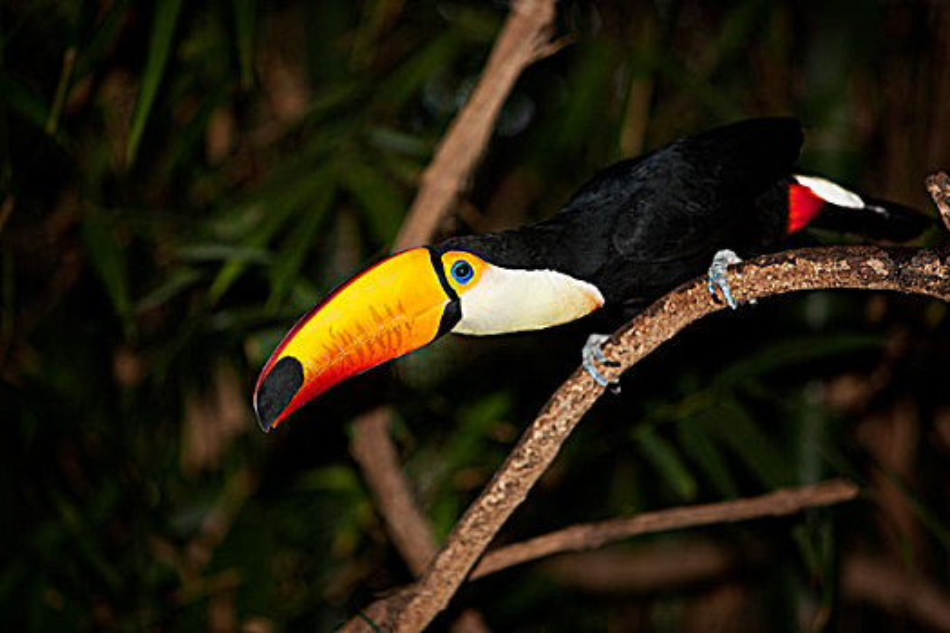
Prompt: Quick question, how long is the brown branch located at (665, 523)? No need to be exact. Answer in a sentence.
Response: The longest visible dimension of the brown branch located at (665, 523) is 0.33 m.

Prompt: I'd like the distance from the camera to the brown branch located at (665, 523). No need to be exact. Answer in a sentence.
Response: The depth of the brown branch located at (665, 523) is 1.18 m.

